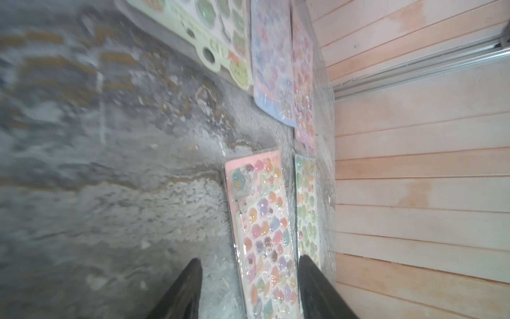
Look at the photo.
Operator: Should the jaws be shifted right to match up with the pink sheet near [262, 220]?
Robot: Yes
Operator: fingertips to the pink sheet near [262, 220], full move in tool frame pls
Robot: 0.4 in right, 1.1 in down, 2.4 in forward
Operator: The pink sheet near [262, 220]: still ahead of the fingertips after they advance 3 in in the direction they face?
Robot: No
